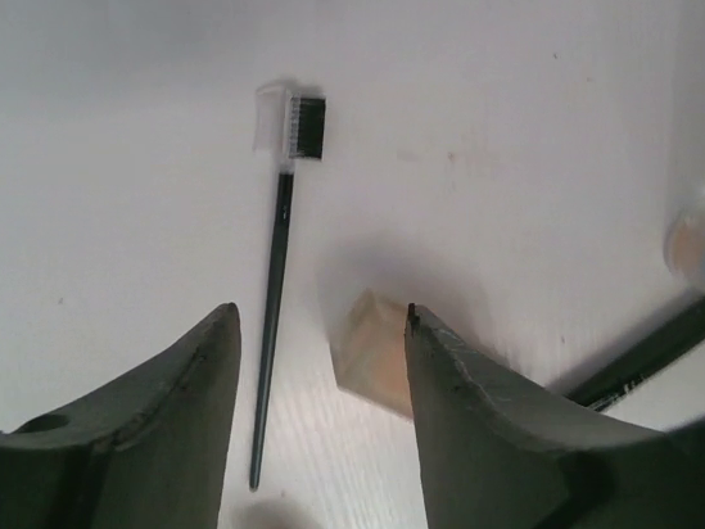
remaining stroke from the jaw tips to the brush at (303, 108): 86 millimetres
the brush at (303, 108) horizontal offset from tool tip: left: 7 millimetres
